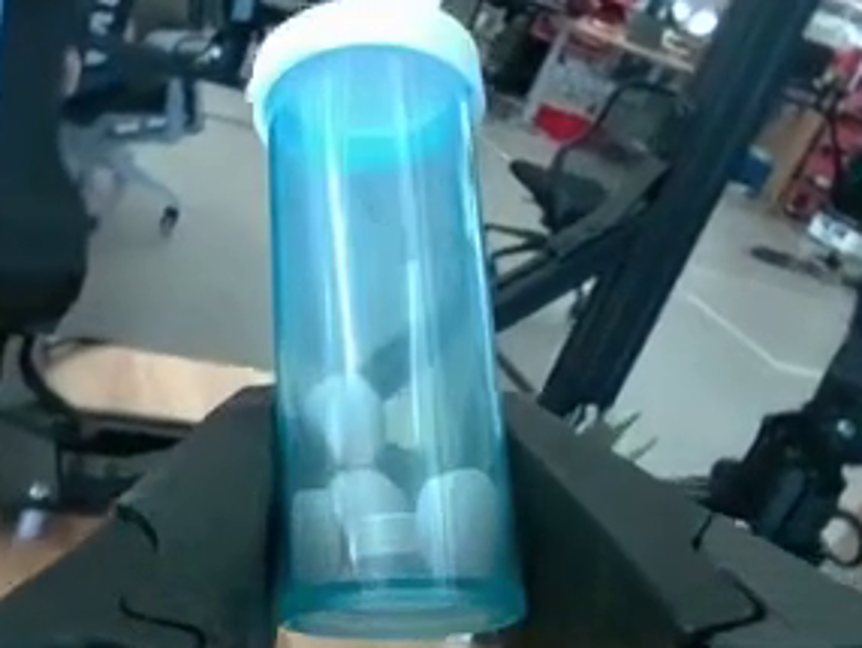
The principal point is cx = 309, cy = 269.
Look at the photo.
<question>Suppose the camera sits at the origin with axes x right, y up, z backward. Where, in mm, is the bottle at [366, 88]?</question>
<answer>6, 20, -108</answer>
